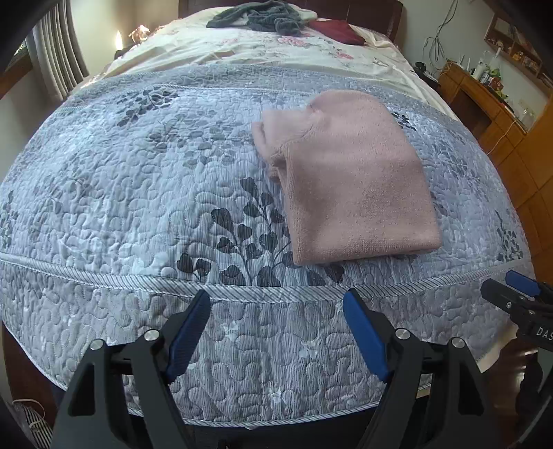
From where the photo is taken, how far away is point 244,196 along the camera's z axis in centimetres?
26.9

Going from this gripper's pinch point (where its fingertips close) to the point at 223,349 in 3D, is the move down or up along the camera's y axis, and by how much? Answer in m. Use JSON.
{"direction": "down", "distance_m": 0.081}

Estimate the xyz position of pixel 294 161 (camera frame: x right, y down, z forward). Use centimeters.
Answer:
(2.0, -8.0, 22.0)

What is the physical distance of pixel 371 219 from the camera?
0.226 m

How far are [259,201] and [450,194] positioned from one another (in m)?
0.385

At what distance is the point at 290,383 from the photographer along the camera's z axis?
18.3 cm

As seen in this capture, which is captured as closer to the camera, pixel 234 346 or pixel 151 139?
pixel 234 346

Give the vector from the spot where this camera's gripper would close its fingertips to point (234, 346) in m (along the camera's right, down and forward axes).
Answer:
(-0.043, 0.079, 0.062)

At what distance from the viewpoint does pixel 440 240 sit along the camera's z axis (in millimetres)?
216

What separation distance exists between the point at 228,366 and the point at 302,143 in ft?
0.891

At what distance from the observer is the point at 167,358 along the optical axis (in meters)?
0.063

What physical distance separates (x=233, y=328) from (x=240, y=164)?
0.219 m

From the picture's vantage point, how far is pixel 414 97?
0.552 meters

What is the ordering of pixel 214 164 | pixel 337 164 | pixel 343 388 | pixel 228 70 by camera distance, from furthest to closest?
pixel 228 70 → pixel 214 164 → pixel 337 164 → pixel 343 388

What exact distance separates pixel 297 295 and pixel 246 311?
5.8 cm

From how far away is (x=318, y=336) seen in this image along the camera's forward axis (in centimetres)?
20.9

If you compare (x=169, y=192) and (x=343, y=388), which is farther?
(x=169, y=192)

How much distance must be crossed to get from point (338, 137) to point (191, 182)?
8.26 inches

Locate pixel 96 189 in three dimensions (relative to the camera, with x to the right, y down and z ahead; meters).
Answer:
(-0.274, -0.069, 0.231)

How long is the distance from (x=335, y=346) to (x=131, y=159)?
39.2 centimetres

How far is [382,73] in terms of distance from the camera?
1.992 feet

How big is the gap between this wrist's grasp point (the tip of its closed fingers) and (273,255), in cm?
11.5

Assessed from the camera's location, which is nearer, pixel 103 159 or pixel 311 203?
pixel 311 203

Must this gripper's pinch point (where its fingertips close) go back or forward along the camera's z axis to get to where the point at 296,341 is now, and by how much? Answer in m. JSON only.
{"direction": "forward", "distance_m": 0.075}

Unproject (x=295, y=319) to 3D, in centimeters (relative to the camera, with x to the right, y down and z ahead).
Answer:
(2.0, 9.1, 21.5)

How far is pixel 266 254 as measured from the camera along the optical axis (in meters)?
0.244

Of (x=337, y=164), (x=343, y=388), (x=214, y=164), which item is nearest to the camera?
(x=343, y=388)
